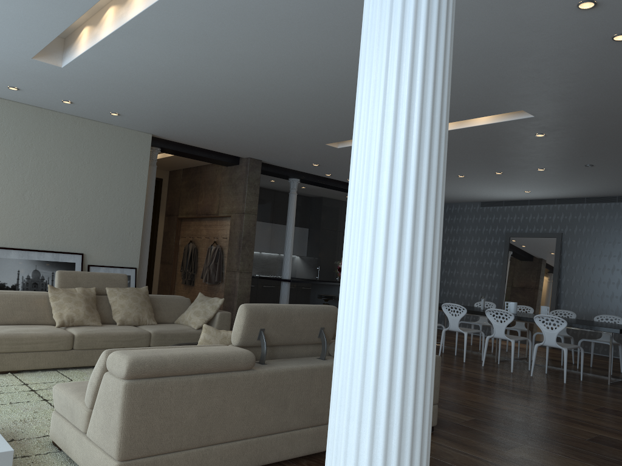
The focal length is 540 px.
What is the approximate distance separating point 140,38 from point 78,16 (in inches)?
19.8

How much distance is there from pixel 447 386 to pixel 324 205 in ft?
26.3

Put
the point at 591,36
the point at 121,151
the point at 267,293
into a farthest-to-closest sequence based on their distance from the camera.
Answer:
the point at 267,293 > the point at 121,151 > the point at 591,36

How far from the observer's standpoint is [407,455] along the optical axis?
2.82 feet

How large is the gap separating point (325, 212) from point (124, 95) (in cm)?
786

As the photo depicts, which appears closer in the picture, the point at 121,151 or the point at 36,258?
the point at 36,258

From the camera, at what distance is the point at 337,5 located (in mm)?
3700

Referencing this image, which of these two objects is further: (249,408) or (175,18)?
(175,18)

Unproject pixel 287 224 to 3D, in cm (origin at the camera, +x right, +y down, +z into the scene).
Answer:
(-45, -16, 1046)

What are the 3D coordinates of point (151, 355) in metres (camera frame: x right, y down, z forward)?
(-0.79, 0.61, 2.65)

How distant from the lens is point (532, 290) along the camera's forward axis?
1102cm

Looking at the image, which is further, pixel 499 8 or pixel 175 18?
pixel 175 18

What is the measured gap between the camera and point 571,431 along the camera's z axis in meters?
4.52

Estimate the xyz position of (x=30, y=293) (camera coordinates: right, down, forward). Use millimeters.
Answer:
(-2946, 634, 5649)

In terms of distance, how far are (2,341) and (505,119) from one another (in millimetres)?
5546

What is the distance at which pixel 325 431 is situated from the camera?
3377 mm

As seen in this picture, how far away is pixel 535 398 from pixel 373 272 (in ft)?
18.3

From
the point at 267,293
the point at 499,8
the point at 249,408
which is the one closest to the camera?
the point at 249,408

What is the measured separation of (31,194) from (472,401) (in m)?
5.89

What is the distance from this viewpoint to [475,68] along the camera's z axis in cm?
459

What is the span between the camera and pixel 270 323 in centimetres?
331

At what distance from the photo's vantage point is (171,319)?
646 centimetres

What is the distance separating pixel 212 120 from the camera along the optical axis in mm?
7002
